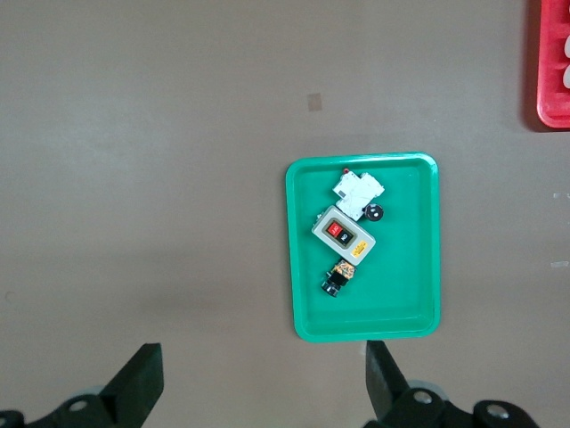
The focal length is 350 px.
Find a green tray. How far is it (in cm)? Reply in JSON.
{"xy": [390, 299], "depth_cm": 64.2}
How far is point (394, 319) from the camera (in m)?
0.643
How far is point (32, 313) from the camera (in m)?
0.661
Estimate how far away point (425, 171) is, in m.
0.602
